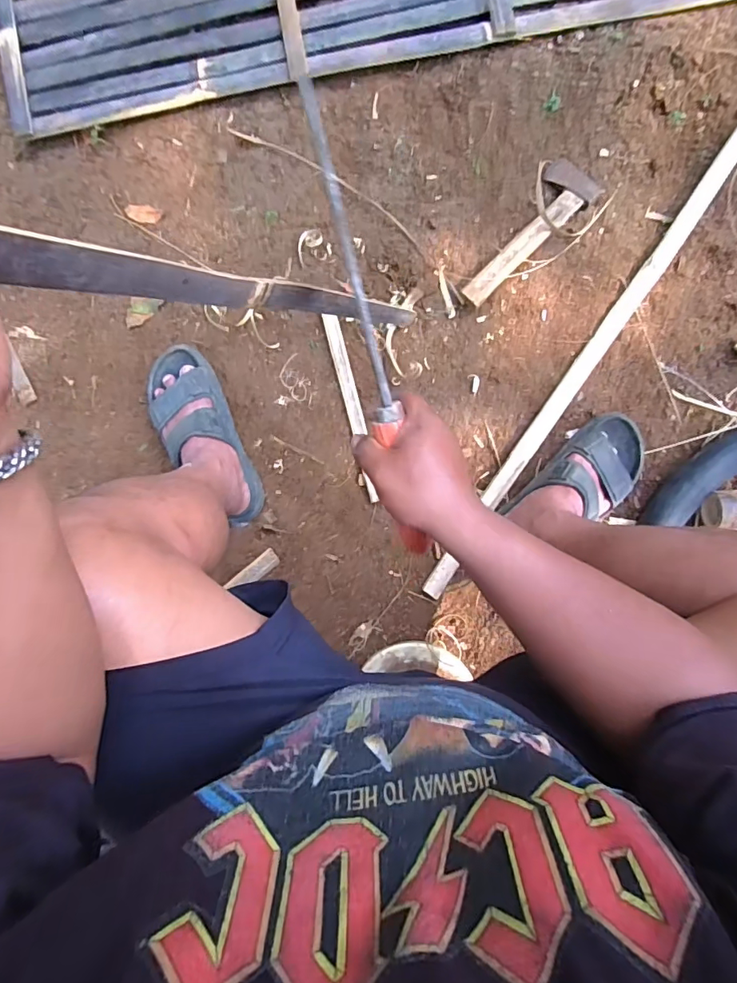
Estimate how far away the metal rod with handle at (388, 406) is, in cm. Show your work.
Edge pixels: (307, 76), (413, 551)
True span: about 38.3 cm
Apparent span = sqrt((413 - 307)^2 + (551 - 76)^2) = 487 px
Focal length: about 480 px
Distance = focal length * true span / apparent span = 480 * 38.3 / 487 = 37.7 cm
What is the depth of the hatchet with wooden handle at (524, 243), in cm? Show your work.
Edge pixels: (460, 294), (590, 177)
True span: about 27.4 cm
Apparent span = sqrt((590 - 460)^2 + (294 - 177)^2) = 175 px
Distance = focal length * true span / apparent span = 480 * 27.4 / 175 = 75.2 cm
